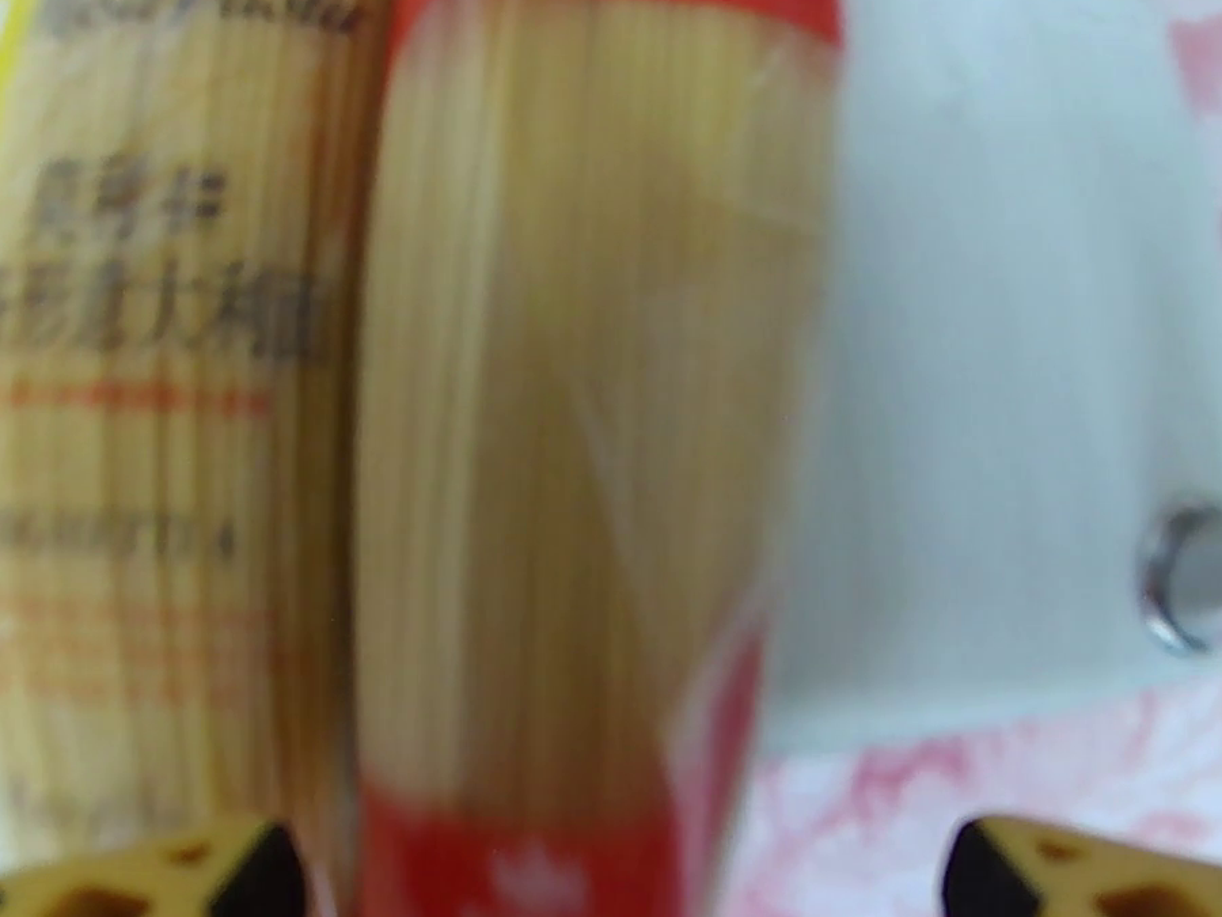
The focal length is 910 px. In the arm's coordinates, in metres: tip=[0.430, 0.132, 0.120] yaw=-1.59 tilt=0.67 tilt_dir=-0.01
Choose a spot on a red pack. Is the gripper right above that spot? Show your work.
Red pack: pixel (583, 326)
Going straight down, the gripper lands at: (644, 885)
Offset right in the image ≈ -0.007 m
Offset up in the image ≈ 0.066 m
Image right, in the arm's axes = (cos(yaw), sin(yaw)) = (cos(-1.59), sin(-1.59)) = (-0.019, -1.000)
Image up, in the arm's axes = (-sin(yaw), cos(yaw)) = (1.000, -0.019)
Move = offset right × image right + offset up × image up = -0.007 × (-0.019, -1.000) + 0.066 × (1.000, -0.019) = (0.066, 0.006) m
Target = tip + move = (0.430, 0.132) + (0.066, 0.006) = (0.496, 0.138) m
Distance to move = √(0.066² + 0.006²) = 0.066 m
Lined up (within 0.02 m)? 0.066 ≥ 0.02, so no
